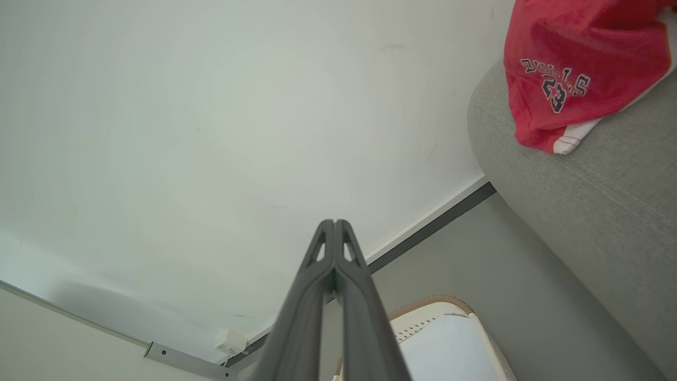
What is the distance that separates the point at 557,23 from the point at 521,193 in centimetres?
19.2

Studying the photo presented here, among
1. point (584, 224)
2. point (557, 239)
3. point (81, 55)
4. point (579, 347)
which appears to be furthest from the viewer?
point (81, 55)

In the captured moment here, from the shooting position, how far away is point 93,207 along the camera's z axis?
2.114ft

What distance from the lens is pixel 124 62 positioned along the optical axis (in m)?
0.462

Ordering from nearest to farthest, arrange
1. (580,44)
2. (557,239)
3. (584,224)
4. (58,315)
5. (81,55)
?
(580,44)
(584,224)
(557,239)
(81,55)
(58,315)

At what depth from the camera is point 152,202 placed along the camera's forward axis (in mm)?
641

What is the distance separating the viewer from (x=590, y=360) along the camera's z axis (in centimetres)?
35.1

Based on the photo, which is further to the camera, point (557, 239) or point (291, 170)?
point (291, 170)

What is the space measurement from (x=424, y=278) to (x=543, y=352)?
288 millimetres

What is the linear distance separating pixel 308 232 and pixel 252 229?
0.496ft

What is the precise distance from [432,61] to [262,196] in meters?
0.470

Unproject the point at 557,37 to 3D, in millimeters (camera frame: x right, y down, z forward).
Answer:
(159, -126, 175)

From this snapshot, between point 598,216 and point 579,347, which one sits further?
point 579,347

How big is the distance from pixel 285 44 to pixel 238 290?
28.17 inches

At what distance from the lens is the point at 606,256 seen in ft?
0.638

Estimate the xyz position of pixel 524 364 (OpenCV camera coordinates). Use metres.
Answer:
(0.310, 0.252, 0.410)

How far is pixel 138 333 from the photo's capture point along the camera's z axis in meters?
0.970

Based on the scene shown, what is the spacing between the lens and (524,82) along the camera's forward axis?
265mm

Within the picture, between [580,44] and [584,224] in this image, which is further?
[584,224]

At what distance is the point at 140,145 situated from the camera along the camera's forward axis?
556mm

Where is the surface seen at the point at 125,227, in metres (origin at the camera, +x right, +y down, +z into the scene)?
(-0.575, 0.044, 0.684)

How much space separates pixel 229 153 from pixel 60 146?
0.387 meters

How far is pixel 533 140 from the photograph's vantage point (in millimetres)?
251
